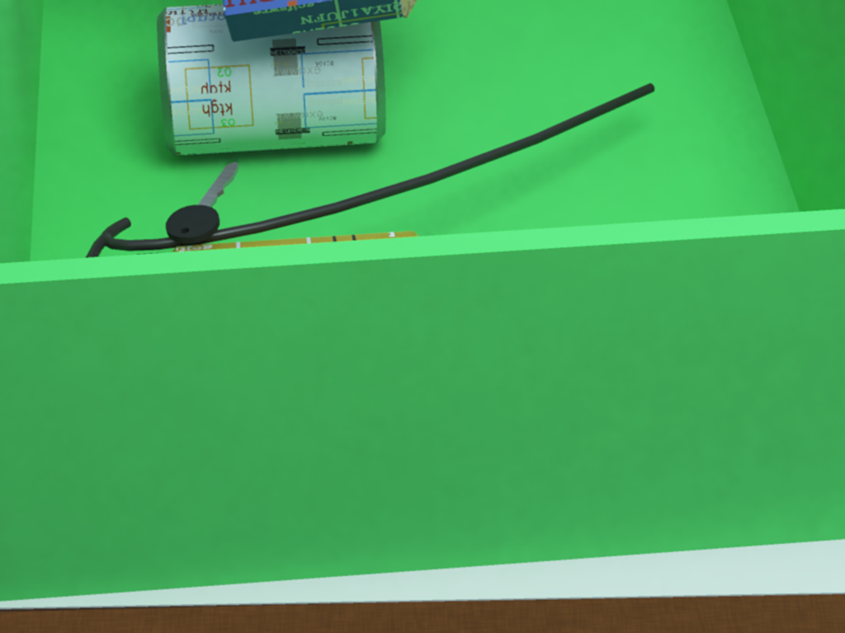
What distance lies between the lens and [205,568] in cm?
97.4

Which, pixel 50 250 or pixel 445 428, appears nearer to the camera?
pixel 445 428

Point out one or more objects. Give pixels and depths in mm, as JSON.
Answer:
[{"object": "key", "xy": [202, 214], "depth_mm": 1058}]

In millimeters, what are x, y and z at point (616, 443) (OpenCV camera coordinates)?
(78, 51, 949)

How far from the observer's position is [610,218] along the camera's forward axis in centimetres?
116.0

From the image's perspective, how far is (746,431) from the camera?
0.95 metres

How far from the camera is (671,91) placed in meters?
1.24

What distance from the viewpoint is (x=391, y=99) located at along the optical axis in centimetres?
123.7

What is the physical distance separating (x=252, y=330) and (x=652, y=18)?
474mm

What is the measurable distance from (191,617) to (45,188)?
2.363 feet

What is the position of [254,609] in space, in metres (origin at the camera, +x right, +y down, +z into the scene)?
(-0.131, 0.229, 1.843)

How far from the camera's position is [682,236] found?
0.88m

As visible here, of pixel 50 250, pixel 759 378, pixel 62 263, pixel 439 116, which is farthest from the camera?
pixel 439 116

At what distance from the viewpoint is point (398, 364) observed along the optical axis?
2.985 feet

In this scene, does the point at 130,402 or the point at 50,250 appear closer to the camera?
the point at 130,402

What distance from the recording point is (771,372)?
931 mm

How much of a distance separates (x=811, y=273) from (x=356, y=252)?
174mm

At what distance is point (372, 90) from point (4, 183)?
0.665 feet
